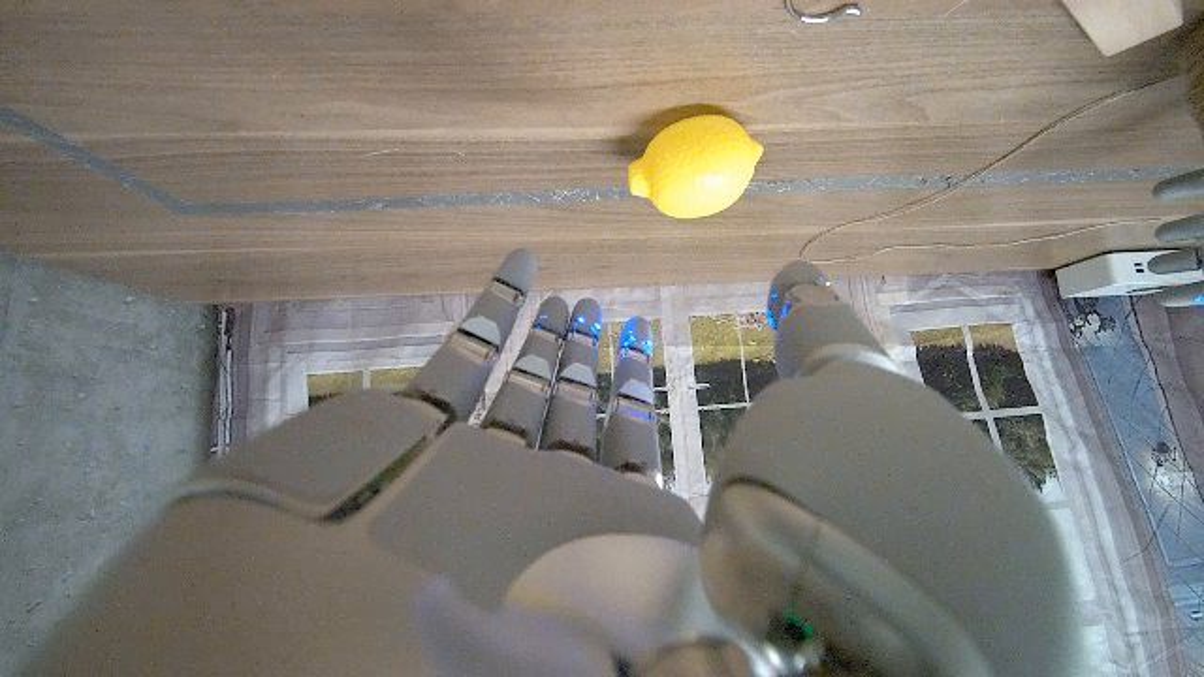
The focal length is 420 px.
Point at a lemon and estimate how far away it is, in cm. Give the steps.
Position in the image: (697, 164)
Edges: (657, 135), (737, 201)
Size in pixels = √((737 − 657)² + (201 − 135)²) = 104 px
True size ≈ 6.6 cm
Depth = focal length × true size ÷ size in pixels = 420 × 6.6 ÷ 104 = 26.7 cm
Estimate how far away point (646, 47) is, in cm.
22.6
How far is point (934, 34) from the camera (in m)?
0.229
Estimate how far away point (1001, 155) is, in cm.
34.7
